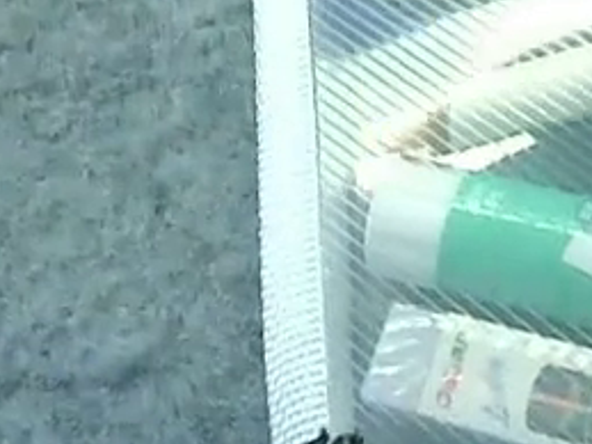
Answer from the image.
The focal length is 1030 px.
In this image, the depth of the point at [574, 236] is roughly 14.4 cm.
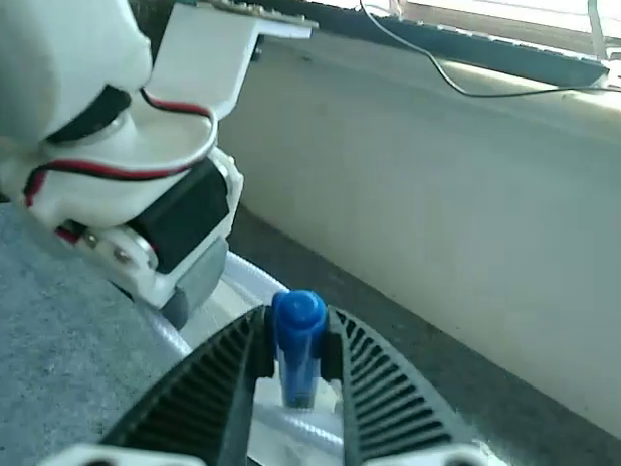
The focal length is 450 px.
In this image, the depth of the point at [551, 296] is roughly 40.3 cm.
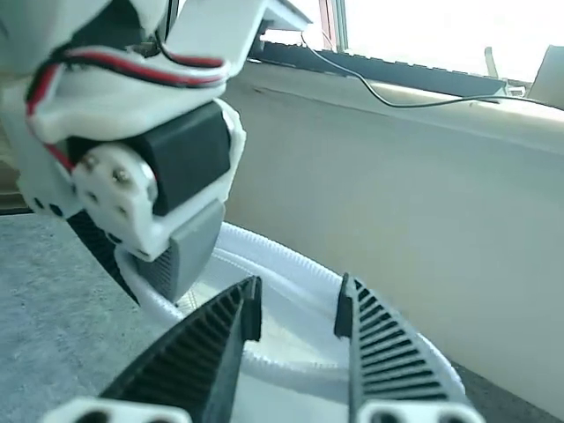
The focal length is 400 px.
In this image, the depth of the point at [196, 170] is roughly 11.3 cm.
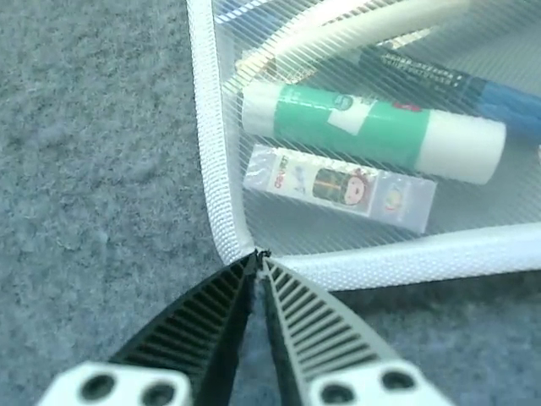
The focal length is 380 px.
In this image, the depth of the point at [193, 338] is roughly 9.1 cm.
